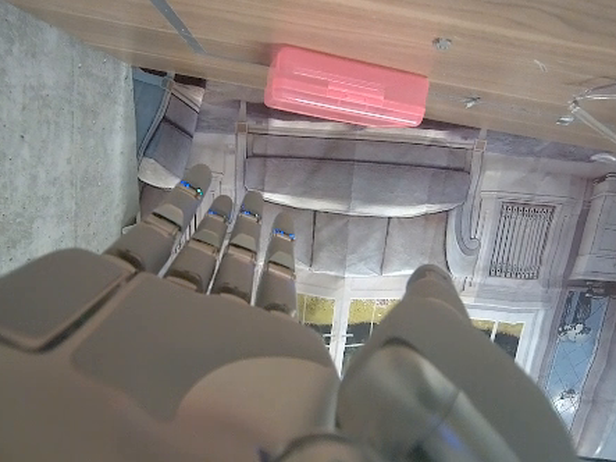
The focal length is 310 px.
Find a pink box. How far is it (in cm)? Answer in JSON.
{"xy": [344, 85], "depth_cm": 37.7}
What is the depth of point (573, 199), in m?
0.83
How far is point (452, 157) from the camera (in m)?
0.80
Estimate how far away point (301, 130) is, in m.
0.77
